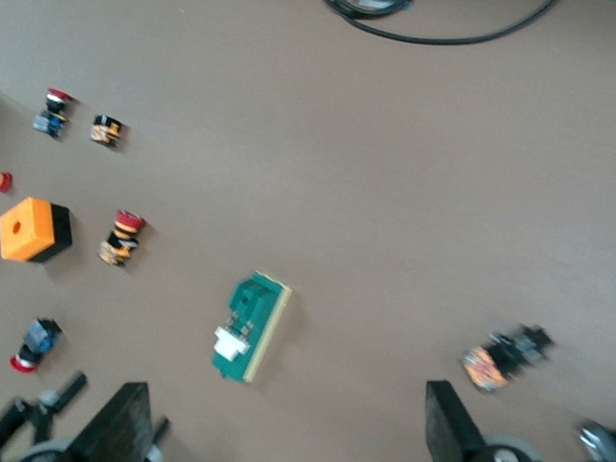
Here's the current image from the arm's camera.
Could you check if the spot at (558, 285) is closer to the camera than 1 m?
Yes

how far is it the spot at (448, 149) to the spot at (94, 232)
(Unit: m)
0.544

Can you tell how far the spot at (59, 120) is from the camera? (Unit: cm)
82.4

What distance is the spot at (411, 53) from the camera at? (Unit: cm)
55.0

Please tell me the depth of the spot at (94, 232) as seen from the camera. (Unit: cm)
73.8

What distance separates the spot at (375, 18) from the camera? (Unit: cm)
58.1

